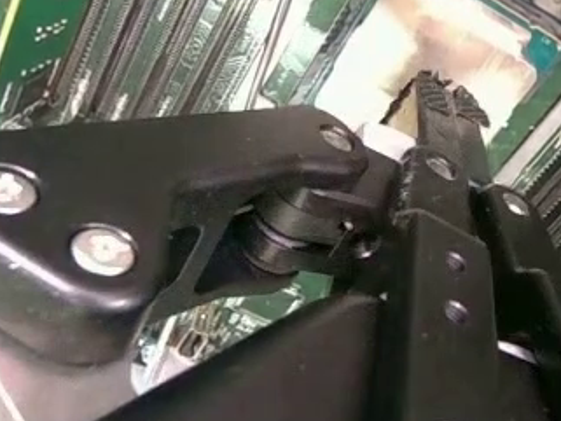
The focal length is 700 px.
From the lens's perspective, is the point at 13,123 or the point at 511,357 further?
the point at 13,123

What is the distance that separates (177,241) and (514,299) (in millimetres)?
49

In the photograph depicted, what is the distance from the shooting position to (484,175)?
0.14m

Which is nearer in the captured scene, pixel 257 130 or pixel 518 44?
pixel 257 130

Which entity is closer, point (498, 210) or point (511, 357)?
point (511, 357)

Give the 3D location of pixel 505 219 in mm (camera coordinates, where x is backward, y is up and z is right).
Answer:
(-117, -2, 39)

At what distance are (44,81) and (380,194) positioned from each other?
94 mm

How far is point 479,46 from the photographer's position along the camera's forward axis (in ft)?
0.50

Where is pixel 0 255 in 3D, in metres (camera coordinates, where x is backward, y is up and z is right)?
(-0.068, -0.004, -0.025)

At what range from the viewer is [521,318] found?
0.10 metres

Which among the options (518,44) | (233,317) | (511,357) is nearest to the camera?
(511,357)

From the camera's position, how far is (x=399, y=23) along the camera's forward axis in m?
0.15

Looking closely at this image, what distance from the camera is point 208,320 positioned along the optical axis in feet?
0.75

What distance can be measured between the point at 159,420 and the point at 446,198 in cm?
6.6

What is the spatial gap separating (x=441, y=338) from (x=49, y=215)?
0.140 feet

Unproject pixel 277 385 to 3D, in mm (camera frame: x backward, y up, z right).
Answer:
(-70, -17, 0)

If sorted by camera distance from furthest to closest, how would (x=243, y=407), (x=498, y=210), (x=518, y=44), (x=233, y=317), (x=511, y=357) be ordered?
1. (x=233, y=317)
2. (x=518, y=44)
3. (x=498, y=210)
4. (x=511, y=357)
5. (x=243, y=407)

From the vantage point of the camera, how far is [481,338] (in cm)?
7.9

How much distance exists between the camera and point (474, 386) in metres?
0.07

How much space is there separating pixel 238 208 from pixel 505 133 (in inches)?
3.86

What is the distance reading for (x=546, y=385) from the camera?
0.09 metres

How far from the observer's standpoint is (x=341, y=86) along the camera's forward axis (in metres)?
0.17

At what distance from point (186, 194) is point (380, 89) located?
88mm
